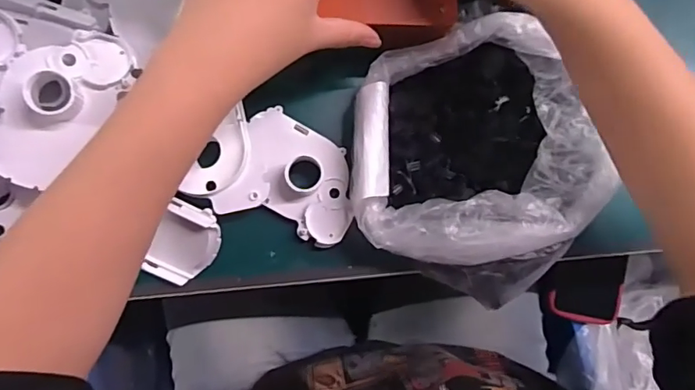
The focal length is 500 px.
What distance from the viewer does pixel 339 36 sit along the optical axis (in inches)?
12.08

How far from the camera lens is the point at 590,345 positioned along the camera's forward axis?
0.556 meters

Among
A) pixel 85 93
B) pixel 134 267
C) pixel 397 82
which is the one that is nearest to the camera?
pixel 134 267

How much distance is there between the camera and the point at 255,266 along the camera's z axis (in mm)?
375

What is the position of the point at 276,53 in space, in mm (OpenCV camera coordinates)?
(-39, -78, 278)

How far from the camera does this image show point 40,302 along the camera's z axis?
0.249m

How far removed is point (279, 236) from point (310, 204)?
0.035 m

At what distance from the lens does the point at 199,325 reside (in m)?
0.523

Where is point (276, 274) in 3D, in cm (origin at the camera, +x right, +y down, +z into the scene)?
(-5.3, 6.0, 38.0)

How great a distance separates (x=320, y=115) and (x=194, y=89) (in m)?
0.142

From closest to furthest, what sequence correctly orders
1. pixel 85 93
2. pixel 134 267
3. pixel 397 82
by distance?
pixel 134 267 < pixel 85 93 < pixel 397 82

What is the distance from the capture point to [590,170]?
362 mm

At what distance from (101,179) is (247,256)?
0.134m

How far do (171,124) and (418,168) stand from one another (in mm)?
174

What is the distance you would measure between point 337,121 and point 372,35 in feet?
0.292

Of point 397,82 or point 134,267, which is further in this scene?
point 397,82

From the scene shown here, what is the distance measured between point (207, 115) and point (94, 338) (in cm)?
13.3

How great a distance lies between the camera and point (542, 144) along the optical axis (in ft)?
1.225

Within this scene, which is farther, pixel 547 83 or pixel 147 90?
pixel 547 83

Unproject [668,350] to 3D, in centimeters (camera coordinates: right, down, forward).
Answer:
(19.9, 9.7, 31.4)

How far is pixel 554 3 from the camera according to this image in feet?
0.858

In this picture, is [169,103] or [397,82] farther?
[397,82]

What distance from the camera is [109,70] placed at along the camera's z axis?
32.3 cm
